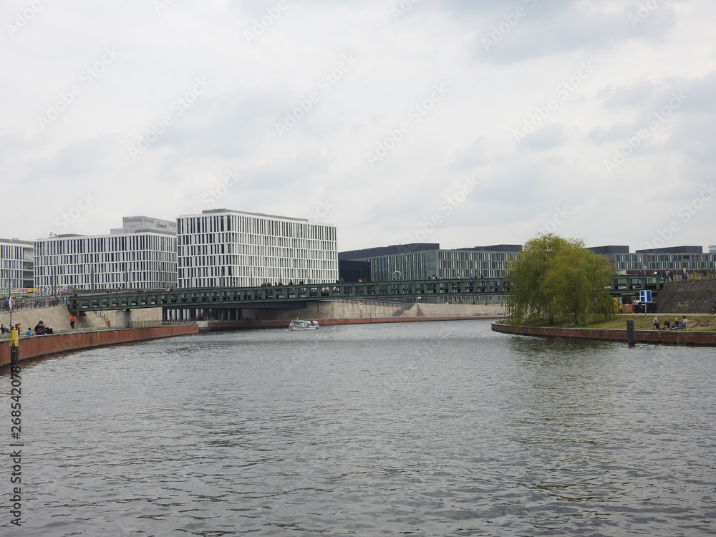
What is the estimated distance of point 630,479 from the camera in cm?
2266

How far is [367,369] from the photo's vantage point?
59938mm

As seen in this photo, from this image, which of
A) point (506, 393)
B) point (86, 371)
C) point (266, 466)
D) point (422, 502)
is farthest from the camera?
point (86, 371)

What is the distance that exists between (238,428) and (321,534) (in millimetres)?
14739

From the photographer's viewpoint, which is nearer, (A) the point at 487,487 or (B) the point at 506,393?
(A) the point at 487,487

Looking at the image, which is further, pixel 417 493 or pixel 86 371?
pixel 86 371

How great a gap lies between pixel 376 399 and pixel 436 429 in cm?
1008

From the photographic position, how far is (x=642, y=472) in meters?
23.3

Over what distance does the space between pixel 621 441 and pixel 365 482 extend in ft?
33.5

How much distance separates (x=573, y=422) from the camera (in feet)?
106

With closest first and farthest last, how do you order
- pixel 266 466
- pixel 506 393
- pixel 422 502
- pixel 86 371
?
pixel 422 502
pixel 266 466
pixel 506 393
pixel 86 371

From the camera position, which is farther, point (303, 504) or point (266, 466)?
point (266, 466)

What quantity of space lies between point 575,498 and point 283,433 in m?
13.5

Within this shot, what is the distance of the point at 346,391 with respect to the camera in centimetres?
4525

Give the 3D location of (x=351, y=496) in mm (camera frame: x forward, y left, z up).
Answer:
(21719, 188, -6290)

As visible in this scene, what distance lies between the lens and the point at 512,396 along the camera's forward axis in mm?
40562

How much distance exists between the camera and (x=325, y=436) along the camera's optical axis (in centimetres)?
3030

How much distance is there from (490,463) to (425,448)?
3.23 meters

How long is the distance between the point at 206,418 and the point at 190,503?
14.5 meters

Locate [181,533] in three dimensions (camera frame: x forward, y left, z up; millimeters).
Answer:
(18812, 4217, -6321)

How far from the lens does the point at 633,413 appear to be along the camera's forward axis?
3372cm

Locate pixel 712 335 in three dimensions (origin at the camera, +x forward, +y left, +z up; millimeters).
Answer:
(67750, -30525, -5760)

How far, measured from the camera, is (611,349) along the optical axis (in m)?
69.6
